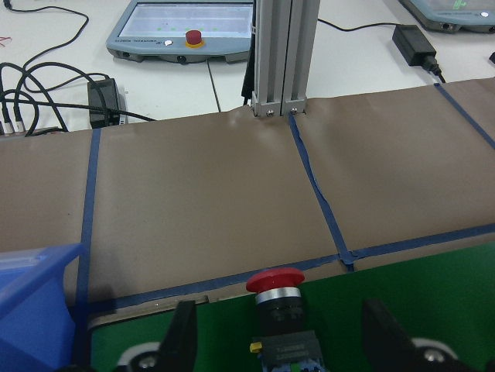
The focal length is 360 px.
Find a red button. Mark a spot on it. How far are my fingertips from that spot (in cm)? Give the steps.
Where the fingertips would meet: at (277, 316), depth ~ 16.0 cm
Red button: at (276, 283), depth ~ 24.4 cm
Ahead = object depth - fingertip depth = 24.4 - 16.0 = 8.4 cm
Right of the fingertips ~ 0.6 cm
Down from the fingertips ~ 0.8 cm
Distance = sqrt(ahead**2 + right**2 + down**2) = sqrt(8.4**2 + 0.6**2 + 0.8**2) = 8.5 cm
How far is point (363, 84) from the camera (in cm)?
62.8
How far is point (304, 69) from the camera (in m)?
0.42
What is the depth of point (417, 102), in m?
0.50
